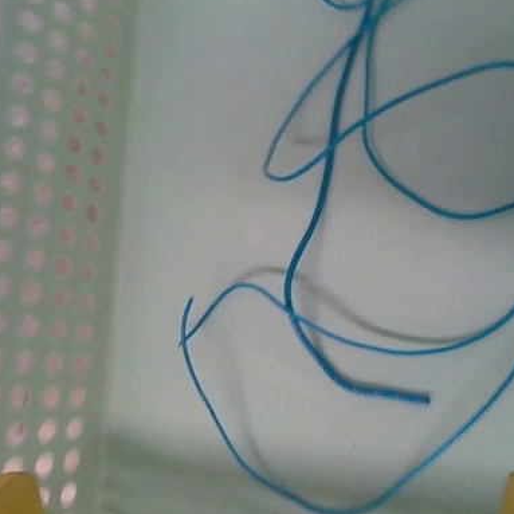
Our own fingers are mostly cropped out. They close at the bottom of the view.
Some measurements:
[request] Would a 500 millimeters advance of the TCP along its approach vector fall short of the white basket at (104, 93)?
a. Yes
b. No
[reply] b
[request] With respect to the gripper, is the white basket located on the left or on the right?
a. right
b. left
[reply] b
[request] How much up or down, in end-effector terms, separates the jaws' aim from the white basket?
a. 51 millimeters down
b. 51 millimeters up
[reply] b
